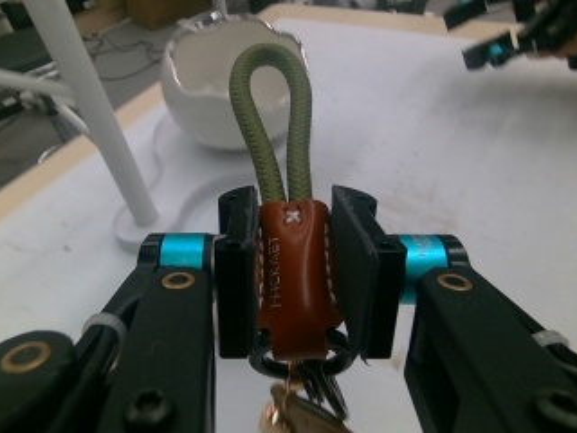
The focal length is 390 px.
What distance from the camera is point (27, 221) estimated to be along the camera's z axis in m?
0.35

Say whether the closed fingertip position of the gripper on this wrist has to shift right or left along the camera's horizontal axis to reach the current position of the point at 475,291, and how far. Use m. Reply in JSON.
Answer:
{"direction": "right", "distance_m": 0.033}

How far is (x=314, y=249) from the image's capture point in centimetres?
10.0

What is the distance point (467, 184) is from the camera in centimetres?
35.5

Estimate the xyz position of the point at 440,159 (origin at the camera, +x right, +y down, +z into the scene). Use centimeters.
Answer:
(14.4, -5.4, 38.3)

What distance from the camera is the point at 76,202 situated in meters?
0.37

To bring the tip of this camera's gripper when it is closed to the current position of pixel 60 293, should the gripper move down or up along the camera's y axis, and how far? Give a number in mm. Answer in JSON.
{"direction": "down", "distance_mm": 53}

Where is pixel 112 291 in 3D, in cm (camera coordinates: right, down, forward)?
(-13.6, 5.8, 29.3)

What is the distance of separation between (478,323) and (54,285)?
32.2 cm

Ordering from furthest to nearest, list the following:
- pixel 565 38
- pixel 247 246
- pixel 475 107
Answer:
pixel 475 107 → pixel 565 38 → pixel 247 246

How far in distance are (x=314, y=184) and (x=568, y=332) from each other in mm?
214

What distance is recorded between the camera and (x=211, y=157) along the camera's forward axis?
14.96 inches

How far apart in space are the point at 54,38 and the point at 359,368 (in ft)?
0.86

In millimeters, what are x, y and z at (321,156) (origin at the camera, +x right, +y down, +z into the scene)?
(33, -61, 401)

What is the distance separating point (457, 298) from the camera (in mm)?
72

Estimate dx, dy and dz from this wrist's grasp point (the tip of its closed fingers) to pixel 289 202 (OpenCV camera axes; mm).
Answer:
(-1, -11, -7)

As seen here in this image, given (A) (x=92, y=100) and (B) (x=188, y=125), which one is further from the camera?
(B) (x=188, y=125)

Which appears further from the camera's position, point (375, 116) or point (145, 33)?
point (145, 33)

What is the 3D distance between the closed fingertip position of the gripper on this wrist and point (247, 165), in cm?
26.4

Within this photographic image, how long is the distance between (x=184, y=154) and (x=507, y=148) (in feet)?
1.03

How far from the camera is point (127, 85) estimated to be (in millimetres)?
1879

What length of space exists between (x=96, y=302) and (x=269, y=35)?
0.29 meters

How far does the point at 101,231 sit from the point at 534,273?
344 mm

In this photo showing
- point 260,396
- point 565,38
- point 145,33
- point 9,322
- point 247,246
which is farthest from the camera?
point 145,33

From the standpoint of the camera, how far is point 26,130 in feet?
5.46

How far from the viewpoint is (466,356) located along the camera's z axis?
58mm

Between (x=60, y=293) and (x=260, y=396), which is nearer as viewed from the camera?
(x=260, y=396)
